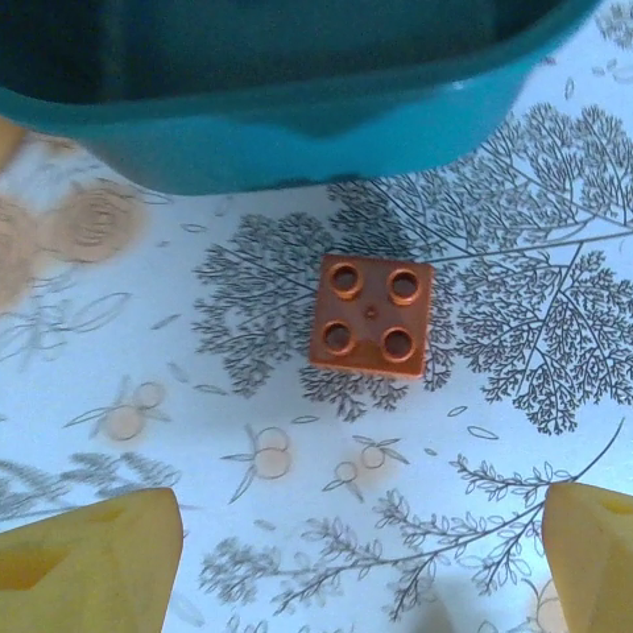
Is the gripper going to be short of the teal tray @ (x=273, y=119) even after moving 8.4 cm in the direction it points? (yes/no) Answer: no
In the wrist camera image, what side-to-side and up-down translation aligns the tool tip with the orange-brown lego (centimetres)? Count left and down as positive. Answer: (-0.4, -1.3)
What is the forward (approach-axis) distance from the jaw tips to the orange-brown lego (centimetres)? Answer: 5.7
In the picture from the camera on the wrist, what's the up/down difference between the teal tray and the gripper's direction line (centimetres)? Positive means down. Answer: -6.3
